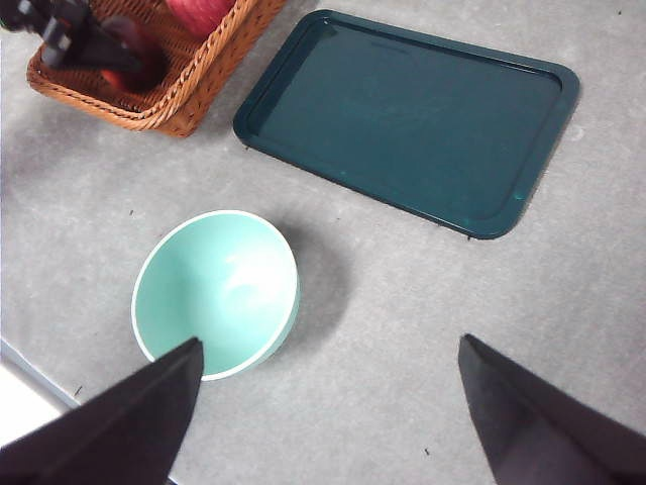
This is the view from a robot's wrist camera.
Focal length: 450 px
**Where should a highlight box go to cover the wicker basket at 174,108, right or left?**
left

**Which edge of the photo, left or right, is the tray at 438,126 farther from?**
left

